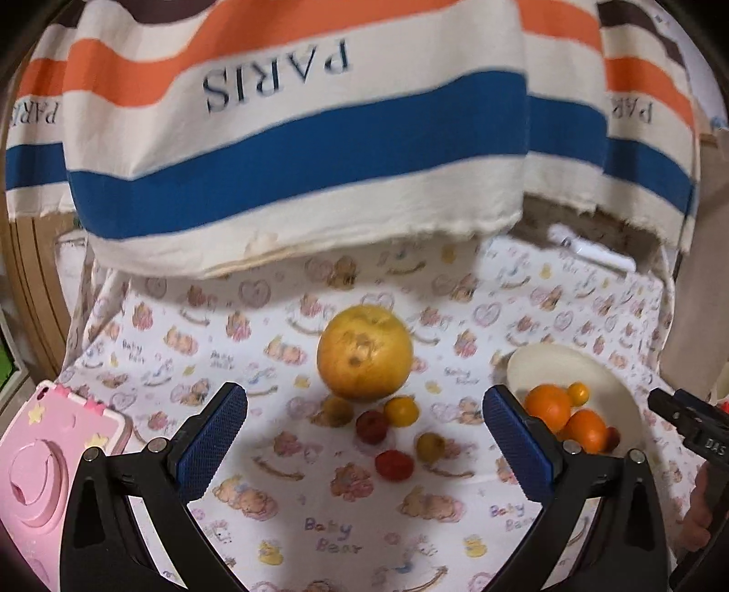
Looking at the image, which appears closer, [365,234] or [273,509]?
[273,509]

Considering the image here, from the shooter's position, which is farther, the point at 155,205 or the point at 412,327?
the point at 412,327

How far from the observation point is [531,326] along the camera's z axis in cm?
31.7

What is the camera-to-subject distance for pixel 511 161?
14.2 centimetres

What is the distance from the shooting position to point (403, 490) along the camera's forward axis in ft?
0.55

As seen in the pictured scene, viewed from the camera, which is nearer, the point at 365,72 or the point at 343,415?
the point at 365,72

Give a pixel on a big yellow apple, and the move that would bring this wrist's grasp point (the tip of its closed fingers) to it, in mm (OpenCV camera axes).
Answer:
(365, 350), offset (2, 2, 87)

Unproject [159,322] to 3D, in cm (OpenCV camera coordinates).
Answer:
(-24.5, 2.2, 27.1)

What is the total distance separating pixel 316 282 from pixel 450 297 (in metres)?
0.14

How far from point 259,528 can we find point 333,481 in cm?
6.6

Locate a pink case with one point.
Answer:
[50, 460]

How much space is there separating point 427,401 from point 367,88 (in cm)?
27.6

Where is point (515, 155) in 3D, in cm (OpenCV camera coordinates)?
(9.8, -9.5, 14.1)

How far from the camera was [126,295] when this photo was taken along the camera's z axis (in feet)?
0.86

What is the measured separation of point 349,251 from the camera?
268 mm

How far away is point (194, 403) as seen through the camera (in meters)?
0.21

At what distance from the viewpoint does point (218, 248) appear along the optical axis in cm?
19.6

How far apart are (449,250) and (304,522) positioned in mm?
267

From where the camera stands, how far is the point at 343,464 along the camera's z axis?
18.6 cm
